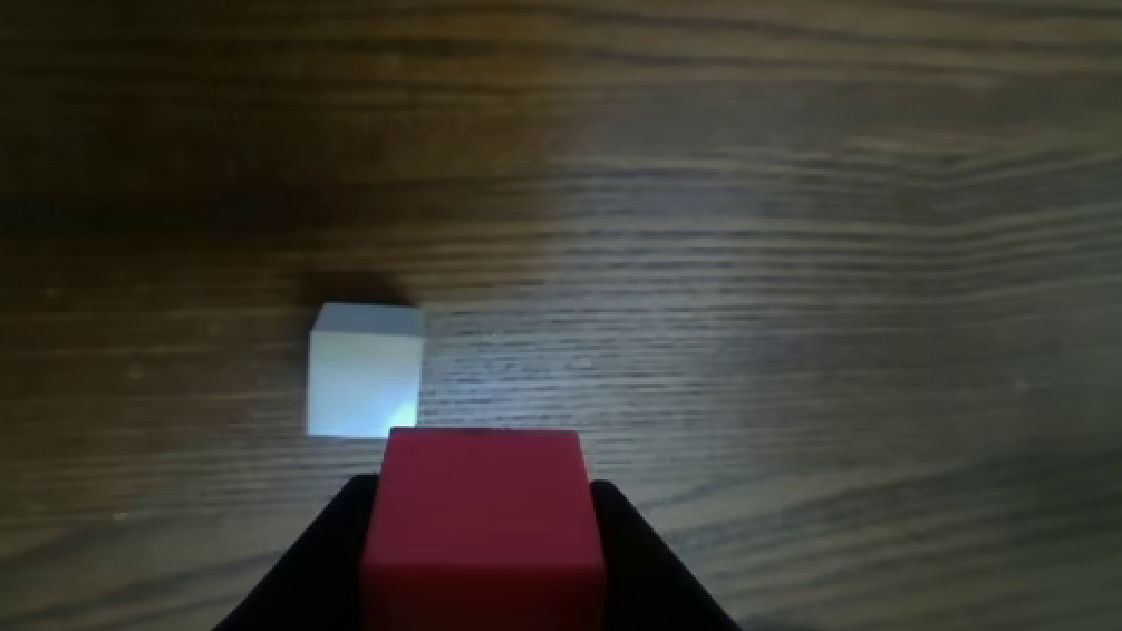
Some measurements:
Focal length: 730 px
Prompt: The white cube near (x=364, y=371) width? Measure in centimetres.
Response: Approximately 2.7 cm.

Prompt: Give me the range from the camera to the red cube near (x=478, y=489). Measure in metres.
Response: About 0.085 m from the camera.

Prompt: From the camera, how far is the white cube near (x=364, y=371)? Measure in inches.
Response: About 6.8 in from the camera.

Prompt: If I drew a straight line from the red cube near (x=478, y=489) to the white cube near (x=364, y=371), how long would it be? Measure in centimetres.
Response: Around 9.3 cm, point to point.

